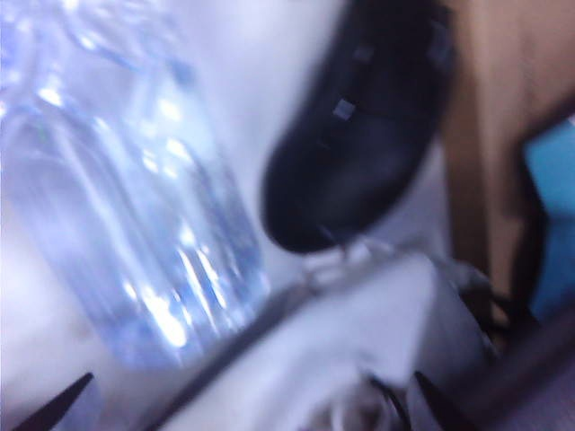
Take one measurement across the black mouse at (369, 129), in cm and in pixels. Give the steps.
Real span ≈ 5.2 cm
Edge pixels: (307, 98), (423, 157)
Span in the image = √((423 − 307)² + (157 − 98)²) = 130 px
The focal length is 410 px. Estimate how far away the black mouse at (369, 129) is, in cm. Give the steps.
Depth = focal length × real span / span in the image = 410 × 5.2 / 130 = 16.4 cm
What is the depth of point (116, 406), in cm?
16.3
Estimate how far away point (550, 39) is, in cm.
21.2
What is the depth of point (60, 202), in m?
0.13
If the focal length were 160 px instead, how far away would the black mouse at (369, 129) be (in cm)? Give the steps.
Depth = focal length × real span / span in the image = 160 × 5.2 / 130 = 6.4 cm
